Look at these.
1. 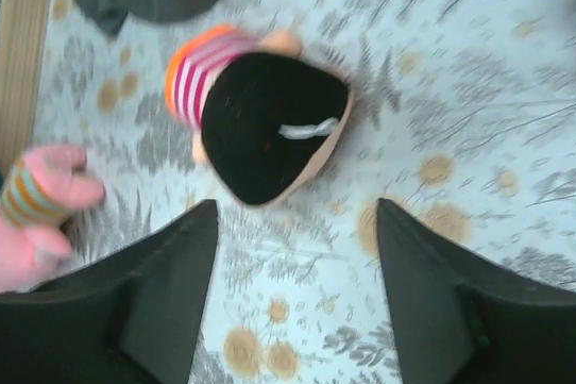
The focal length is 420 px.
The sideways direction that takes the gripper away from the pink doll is right.
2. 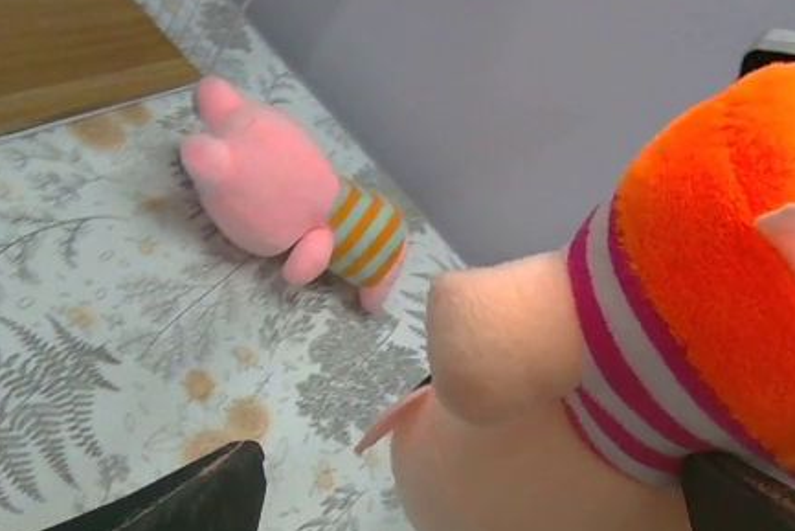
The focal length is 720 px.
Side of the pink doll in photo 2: left.
